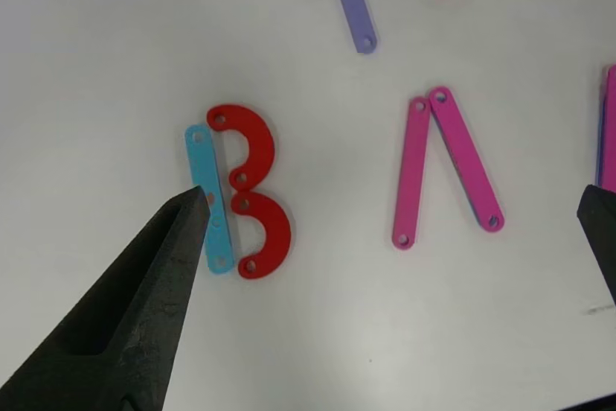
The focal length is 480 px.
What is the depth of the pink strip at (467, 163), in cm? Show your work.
True size ≈ 13.1 cm
Endpoints: (437, 88), (495, 231)
Size in pixels = √((495 - 437)² + (231 - 88)²) = 154 px
Distance from the camera = focal length × true size / size in pixels = 480 × 13.1 / 154 = 40.8 cm
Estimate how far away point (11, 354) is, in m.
0.376
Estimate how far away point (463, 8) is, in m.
0.415
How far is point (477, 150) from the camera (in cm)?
41.1
